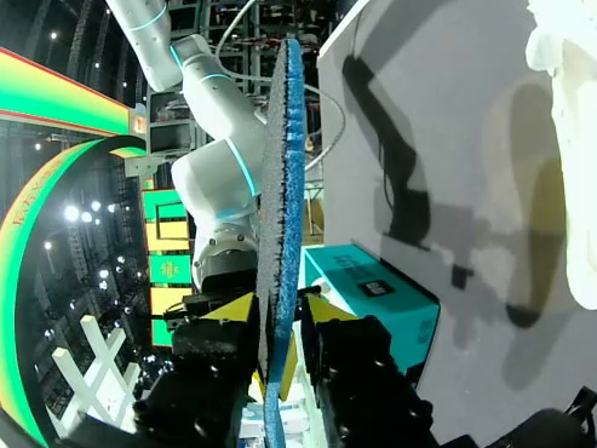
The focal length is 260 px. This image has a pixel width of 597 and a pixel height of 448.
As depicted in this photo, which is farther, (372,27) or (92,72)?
(92,72)

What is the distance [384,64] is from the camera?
427 mm

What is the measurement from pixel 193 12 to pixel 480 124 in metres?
2.737

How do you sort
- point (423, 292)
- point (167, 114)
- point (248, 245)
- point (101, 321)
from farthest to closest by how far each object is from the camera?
1. point (101, 321)
2. point (167, 114)
3. point (423, 292)
4. point (248, 245)

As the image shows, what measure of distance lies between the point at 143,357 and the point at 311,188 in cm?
640.8

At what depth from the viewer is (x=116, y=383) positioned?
396.5 cm

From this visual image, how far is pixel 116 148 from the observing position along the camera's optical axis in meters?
4.410

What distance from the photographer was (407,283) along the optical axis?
44.5 centimetres

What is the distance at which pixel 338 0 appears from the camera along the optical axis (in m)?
1.921

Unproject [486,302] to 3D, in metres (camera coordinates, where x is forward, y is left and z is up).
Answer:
(0.262, -0.248, -0.109)

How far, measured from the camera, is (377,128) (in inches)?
20.06

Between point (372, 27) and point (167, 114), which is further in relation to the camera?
point (167, 114)

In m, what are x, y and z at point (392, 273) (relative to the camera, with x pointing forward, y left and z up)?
(0.497, -0.194, -0.103)

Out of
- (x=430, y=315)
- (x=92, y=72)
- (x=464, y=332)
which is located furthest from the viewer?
(x=92, y=72)

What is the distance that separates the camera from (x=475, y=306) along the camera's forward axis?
0.924 feet

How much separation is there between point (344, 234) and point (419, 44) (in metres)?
0.555

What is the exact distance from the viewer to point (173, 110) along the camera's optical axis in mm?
1917

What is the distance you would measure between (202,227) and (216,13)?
105.67 inches

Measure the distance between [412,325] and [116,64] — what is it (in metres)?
6.912

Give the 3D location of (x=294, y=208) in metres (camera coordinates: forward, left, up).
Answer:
(0.074, 0.001, 0.004)

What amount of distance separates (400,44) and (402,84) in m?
0.082

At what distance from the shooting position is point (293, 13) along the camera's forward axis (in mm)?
2087

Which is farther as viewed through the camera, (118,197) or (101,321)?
(118,197)
